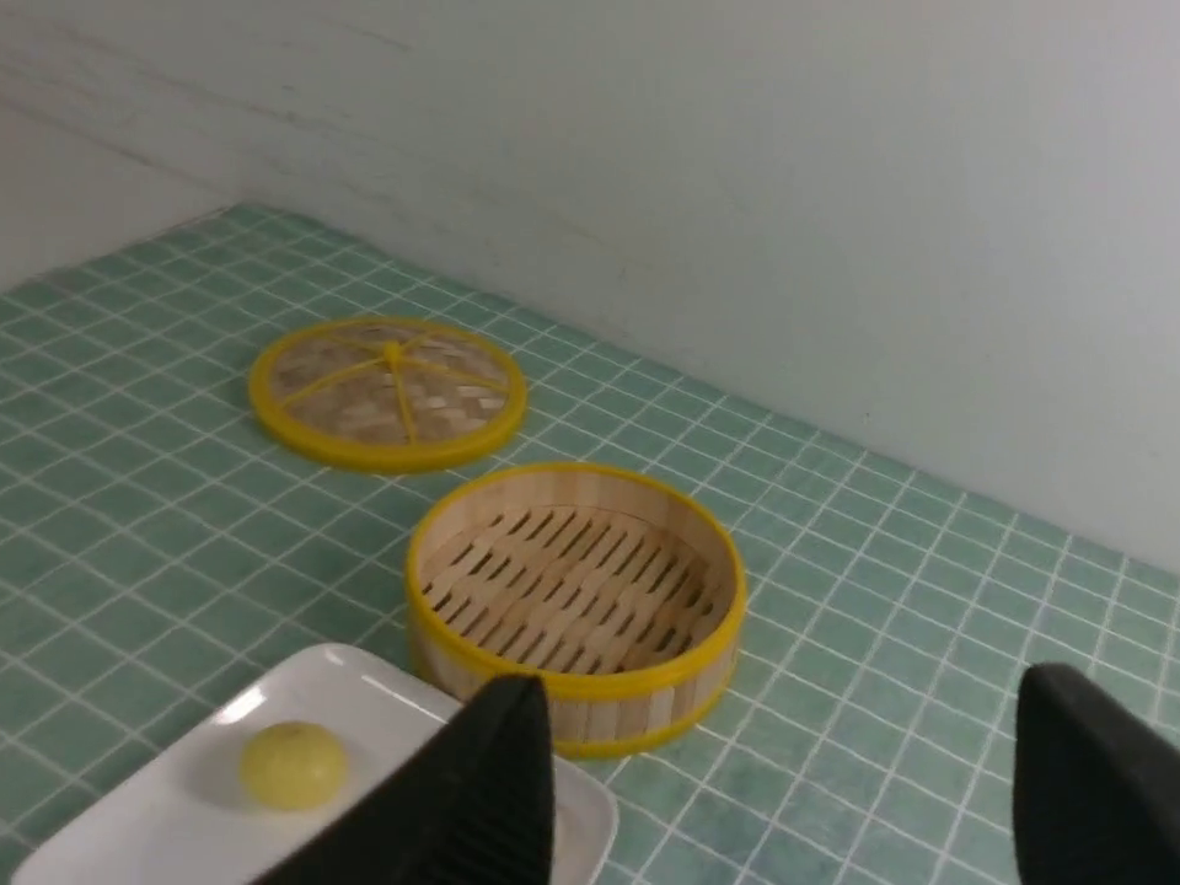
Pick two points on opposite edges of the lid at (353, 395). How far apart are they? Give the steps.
Real size ≈ 22.1 cm
Edges: (251, 395), (525, 395)
Apparent size = 525 - 251 = 274 px
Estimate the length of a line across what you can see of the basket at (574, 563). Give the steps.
Real size ≈ 23.3 cm
Edges: (425, 518), (728, 680)
Apparent size = sqrt((728 - 425)^2 + (680 - 518)^2) = 344 px
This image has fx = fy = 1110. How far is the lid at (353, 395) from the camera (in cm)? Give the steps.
Depth = focal length * real size / apparent size = 1110 * 22.1 / 274 = 89.5 cm
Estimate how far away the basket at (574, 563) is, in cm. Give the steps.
Depth = focal length * real size / apparent size = 1110 * 23.3 / 344 = 75.2 cm
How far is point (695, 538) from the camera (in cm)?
82.0
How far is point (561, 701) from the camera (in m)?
0.662
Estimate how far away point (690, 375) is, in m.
1.097
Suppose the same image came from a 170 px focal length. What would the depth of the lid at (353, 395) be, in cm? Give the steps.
Depth = focal length * real size / apparent size = 170 * 22.1 / 274 = 13.7 cm
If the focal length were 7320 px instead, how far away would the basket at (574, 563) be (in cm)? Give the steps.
Depth = focal length * real size / apparent size = 7320 * 23.3 / 344 = 495.8 cm
